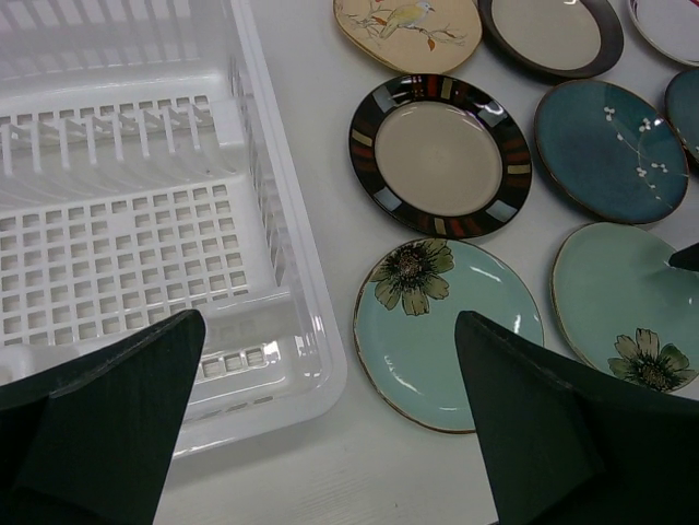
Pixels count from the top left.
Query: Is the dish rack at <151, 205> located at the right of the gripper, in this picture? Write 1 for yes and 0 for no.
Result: 0
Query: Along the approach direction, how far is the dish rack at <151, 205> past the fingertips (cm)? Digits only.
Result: 24.1
